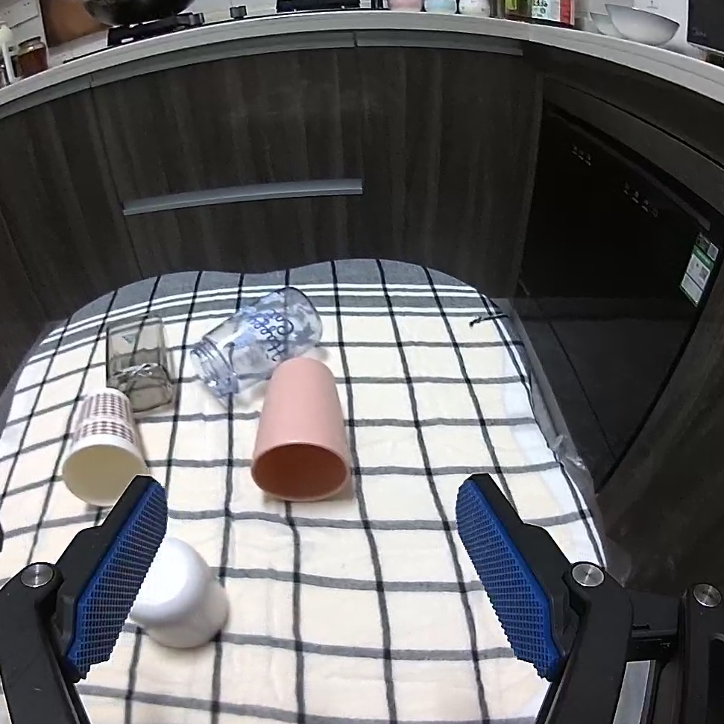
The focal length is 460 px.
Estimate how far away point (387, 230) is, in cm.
107.6
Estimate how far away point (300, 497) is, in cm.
35.7
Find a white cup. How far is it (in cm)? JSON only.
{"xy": [178, 594], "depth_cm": 24.1}
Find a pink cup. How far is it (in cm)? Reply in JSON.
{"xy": [301, 434], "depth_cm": 32.0}
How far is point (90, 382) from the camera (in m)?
0.482
